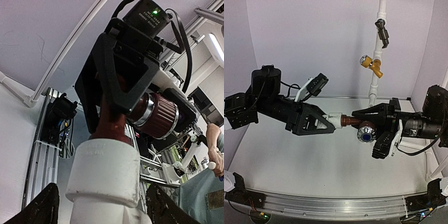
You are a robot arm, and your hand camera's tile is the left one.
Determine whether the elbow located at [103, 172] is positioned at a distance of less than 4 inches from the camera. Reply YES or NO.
YES
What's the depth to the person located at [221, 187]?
around 27.0 inches
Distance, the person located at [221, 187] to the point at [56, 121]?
around 36.3 inches
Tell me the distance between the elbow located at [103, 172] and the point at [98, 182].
around 0.2 inches
